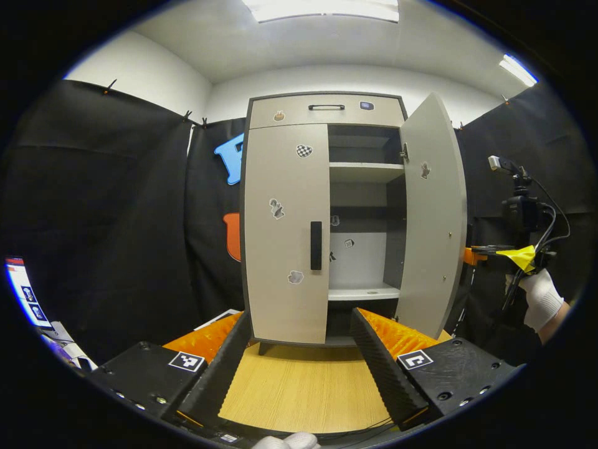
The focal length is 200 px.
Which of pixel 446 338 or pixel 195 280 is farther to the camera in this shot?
pixel 195 280

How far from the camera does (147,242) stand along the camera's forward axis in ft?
2.55

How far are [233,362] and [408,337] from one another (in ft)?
0.36

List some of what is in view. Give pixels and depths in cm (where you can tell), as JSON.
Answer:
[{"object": "grey shoe cabinet", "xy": [324, 111], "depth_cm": 53.5}, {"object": "black handle", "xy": [316, 246], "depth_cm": 53.0}, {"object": "stand", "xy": [521, 209]}, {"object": "wooden tabletop", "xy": [306, 387]}]

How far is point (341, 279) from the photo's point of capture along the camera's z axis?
805 millimetres

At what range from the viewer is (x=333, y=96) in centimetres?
53.2

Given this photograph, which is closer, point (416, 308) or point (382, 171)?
point (416, 308)

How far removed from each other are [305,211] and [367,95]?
1.681 feet

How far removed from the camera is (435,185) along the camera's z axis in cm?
36.0

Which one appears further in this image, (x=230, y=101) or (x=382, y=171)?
(x=230, y=101)

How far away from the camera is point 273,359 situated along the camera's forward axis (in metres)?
0.59

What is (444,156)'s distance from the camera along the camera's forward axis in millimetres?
305

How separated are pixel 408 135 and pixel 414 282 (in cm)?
47.1

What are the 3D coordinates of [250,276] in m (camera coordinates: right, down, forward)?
(-0.148, 0.178, 0.571)

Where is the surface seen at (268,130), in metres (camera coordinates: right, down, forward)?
(-0.097, -0.331, 0.553)

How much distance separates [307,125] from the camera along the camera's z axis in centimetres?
54.1

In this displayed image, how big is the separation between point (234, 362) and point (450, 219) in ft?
1.37

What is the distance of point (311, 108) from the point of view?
0.54m
